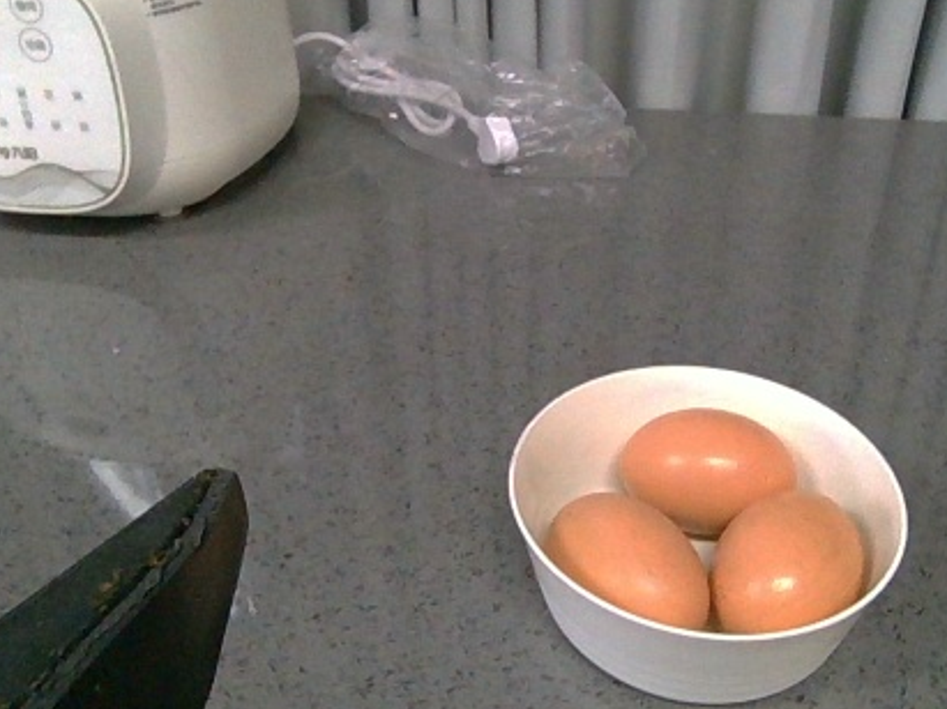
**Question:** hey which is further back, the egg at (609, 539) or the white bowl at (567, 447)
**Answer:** Looks like the white bowl.

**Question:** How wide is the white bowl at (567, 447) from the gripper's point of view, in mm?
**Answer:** 115 mm, roughly.

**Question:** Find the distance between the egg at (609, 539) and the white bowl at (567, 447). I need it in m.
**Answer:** Best guess: 0.052 m.

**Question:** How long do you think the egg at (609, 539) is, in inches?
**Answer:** Somewhere around 2.0 in.

